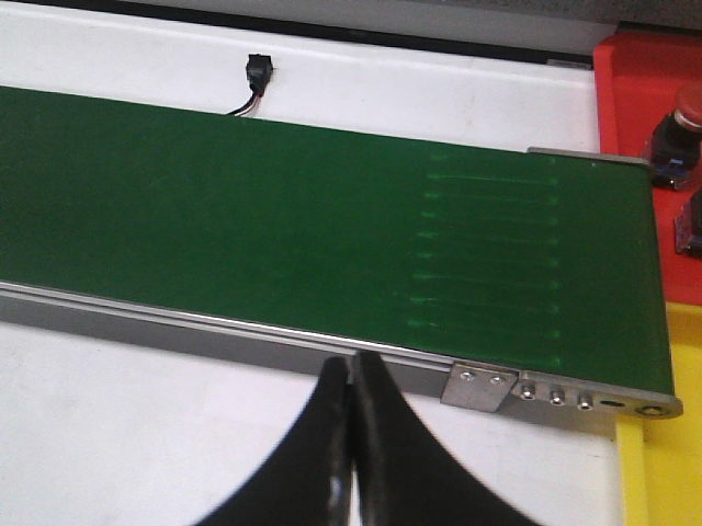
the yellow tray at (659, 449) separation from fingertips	28.2 cm
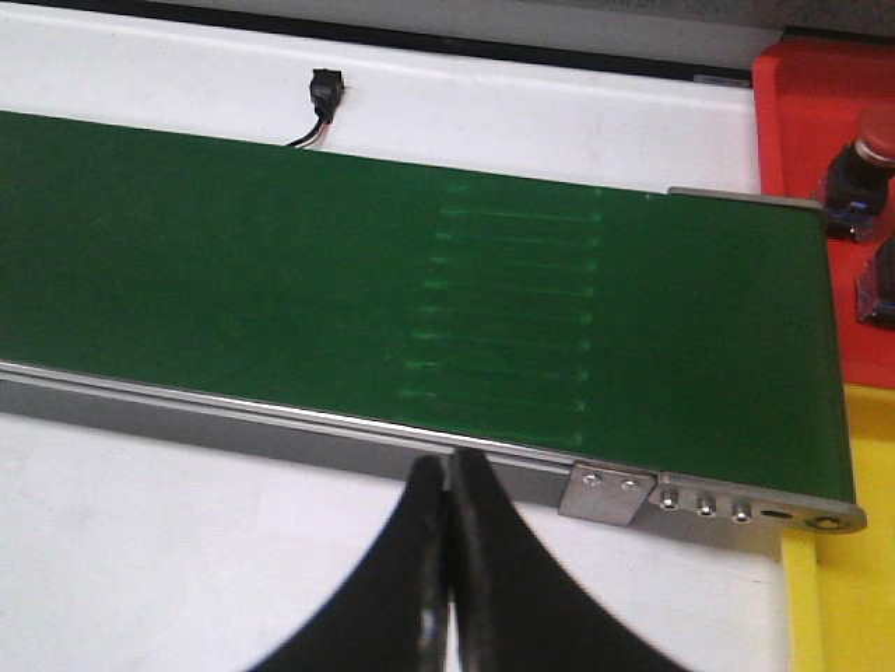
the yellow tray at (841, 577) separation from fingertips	28.2 cm
